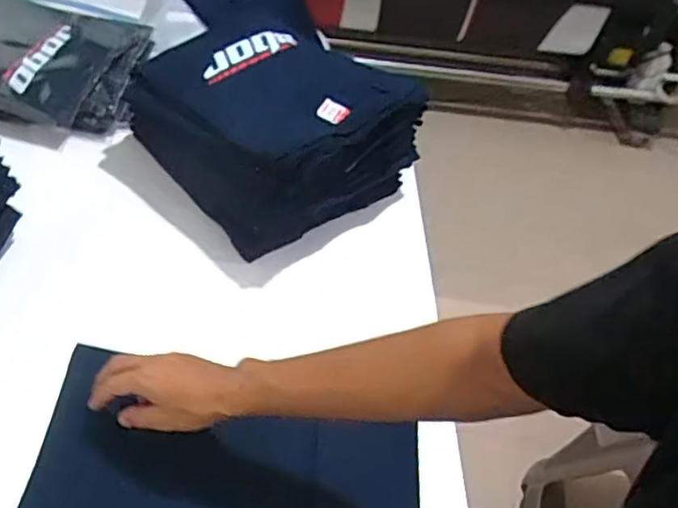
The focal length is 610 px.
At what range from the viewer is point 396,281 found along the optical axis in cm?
104.0

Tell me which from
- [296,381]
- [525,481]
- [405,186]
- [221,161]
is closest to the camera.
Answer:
[296,381]

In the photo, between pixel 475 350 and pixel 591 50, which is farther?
pixel 591 50

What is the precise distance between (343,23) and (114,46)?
1.518 m

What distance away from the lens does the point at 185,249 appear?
84.1 cm

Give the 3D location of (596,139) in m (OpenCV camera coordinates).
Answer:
(0.998, -0.452, 2.692)

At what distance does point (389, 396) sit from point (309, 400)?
0.233 feet

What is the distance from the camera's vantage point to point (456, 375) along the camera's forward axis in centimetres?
50.5

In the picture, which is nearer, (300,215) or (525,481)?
(300,215)

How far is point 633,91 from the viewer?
2.587 m

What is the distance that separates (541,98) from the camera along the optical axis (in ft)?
8.371

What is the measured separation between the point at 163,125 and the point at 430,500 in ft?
1.937

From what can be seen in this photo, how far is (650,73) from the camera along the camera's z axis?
2.586m

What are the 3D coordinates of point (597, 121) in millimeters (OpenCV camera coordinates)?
(983, -513, 2647)

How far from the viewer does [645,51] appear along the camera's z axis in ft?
8.296

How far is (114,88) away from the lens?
0.958m

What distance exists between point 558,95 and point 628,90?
254mm

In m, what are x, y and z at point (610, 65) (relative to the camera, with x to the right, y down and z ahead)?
(0.970, -0.691, 2.504)

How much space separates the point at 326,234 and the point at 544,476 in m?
1.057

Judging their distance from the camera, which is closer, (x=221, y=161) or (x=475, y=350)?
(x=475, y=350)

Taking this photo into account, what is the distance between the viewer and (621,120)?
2646 millimetres

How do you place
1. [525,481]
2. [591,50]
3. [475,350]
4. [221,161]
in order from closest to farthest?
[475,350] < [221,161] < [525,481] < [591,50]

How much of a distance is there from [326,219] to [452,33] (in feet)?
5.529
